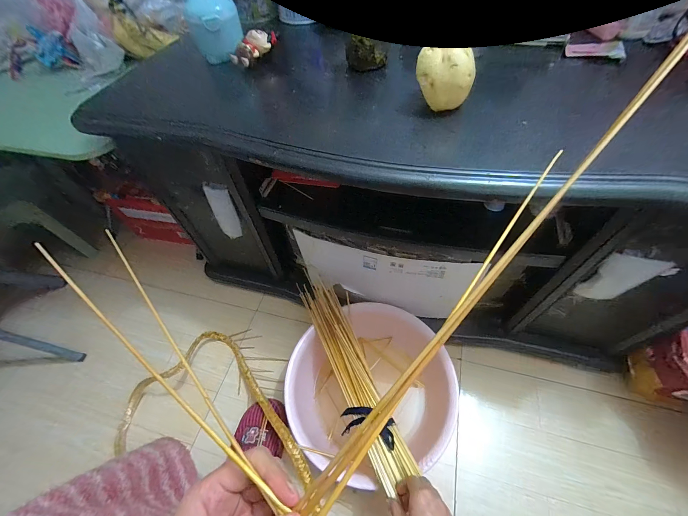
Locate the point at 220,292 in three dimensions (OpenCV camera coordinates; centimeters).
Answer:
(-41.1, 11.6, 96.7)

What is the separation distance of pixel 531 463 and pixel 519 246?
733mm

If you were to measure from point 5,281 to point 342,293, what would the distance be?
48.13 inches

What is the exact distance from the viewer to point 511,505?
0.594 meters

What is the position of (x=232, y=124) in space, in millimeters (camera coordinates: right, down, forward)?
(-255, -307, 670)

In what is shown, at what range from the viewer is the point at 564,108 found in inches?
21.10

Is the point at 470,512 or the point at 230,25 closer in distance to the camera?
the point at 230,25

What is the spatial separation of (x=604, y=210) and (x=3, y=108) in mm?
1340

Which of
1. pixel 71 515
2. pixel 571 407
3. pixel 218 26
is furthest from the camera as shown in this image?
pixel 571 407

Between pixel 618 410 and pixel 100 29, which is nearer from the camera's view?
pixel 618 410

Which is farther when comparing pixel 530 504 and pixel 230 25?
pixel 530 504

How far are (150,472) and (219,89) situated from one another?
0.693 meters

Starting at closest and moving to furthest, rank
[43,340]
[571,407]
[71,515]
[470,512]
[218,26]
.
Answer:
[71,515], [218,26], [470,512], [571,407], [43,340]

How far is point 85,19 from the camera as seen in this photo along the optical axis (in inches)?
27.58

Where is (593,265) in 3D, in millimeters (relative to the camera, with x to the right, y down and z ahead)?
(408, 12, 476)

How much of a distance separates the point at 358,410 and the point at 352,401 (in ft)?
0.064

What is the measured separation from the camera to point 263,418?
64.6 centimetres

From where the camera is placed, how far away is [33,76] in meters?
0.760

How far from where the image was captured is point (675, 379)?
55.4 centimetres

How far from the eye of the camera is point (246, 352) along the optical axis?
0.802 m

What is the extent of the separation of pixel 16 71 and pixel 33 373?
2.891ft

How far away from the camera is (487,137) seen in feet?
2.018

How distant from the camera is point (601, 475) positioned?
1.999 ft
